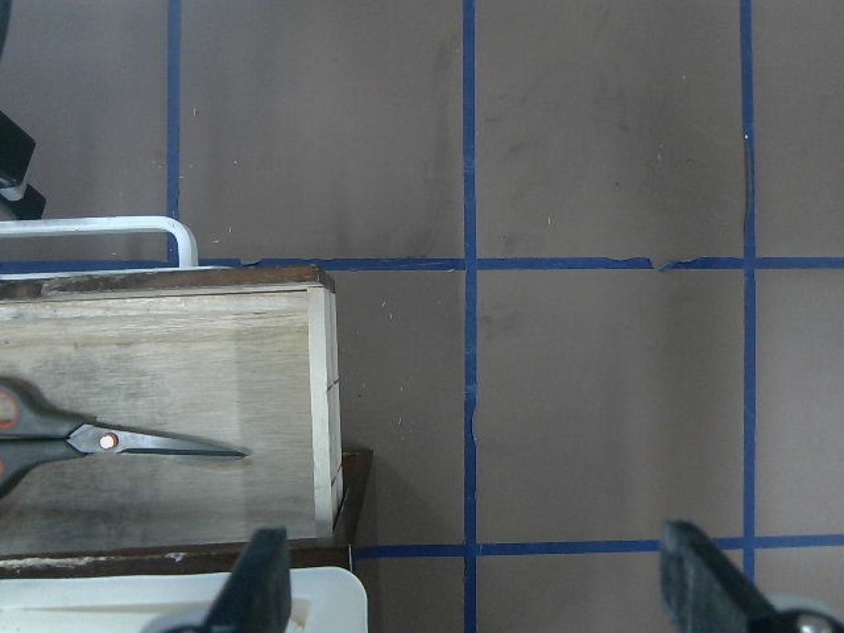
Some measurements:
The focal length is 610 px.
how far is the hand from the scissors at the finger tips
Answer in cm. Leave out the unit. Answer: 31.2
